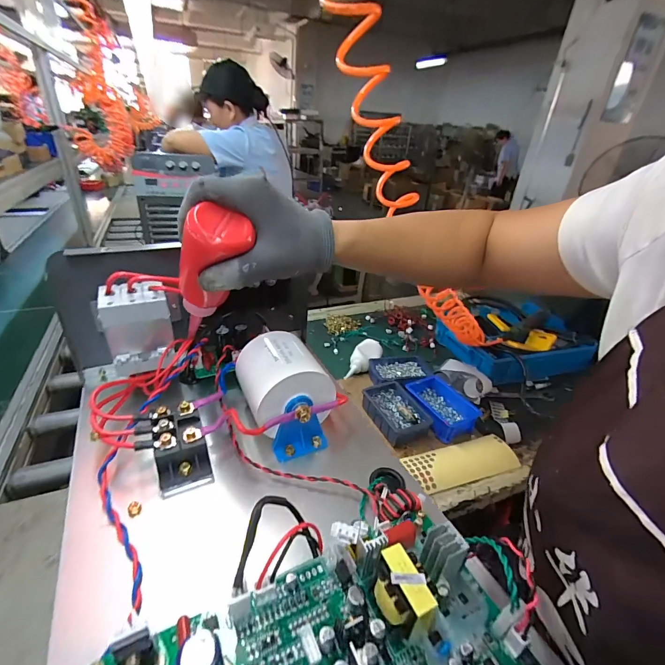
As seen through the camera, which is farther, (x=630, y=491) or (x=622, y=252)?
(x=622, y=252)

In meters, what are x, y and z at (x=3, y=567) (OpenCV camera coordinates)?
(-0.483, 0.344, 0.492)

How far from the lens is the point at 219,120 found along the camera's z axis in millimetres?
1309

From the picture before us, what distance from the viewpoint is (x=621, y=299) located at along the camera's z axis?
0.256 metres

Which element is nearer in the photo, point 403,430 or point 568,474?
point 568,474

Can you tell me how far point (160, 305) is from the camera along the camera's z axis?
1.009 ft

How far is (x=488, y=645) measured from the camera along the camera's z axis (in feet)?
0.622

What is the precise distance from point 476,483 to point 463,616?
0.528 m

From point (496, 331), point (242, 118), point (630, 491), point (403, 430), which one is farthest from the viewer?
point (242, 118)

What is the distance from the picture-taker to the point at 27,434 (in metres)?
0.722

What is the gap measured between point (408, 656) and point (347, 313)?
1.094 metres

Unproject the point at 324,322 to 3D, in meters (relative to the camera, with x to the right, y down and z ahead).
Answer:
(-0.029, -0.035, 1.174)

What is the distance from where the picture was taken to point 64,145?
54.17 inches

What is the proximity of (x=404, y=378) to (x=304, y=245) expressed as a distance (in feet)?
2.091

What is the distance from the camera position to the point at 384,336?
1101mm

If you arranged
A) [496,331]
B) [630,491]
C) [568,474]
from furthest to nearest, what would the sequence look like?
1. [496,331]
2. [568,474]
3. [630,491]

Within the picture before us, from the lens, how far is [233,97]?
127.6 centimetres

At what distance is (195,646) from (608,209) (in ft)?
1.201

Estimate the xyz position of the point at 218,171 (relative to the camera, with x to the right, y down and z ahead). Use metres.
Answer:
(-0.408, -0.573, 1.235)

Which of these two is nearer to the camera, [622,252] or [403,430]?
[622,252]

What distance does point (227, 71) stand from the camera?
4.018ft

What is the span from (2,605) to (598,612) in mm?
690

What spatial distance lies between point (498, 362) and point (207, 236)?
33.82 inches
